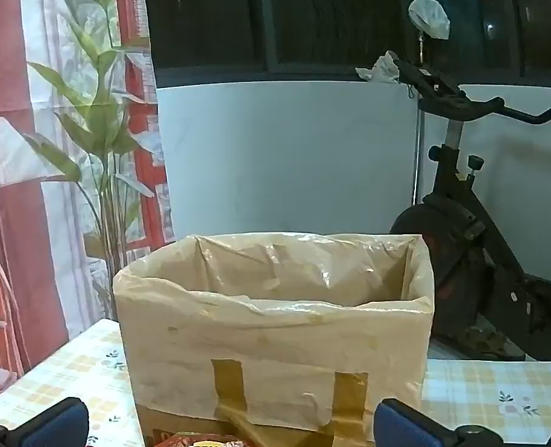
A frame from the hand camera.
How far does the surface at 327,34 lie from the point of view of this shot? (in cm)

I'd say 171.7 cm.

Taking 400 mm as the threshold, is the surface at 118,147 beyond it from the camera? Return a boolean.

true

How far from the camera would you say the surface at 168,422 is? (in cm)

Depth: 42.4 cm.

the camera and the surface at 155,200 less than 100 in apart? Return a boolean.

true

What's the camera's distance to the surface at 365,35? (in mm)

Approximately 1793 mm.

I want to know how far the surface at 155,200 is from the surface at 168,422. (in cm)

Roughly 69.1 cm.

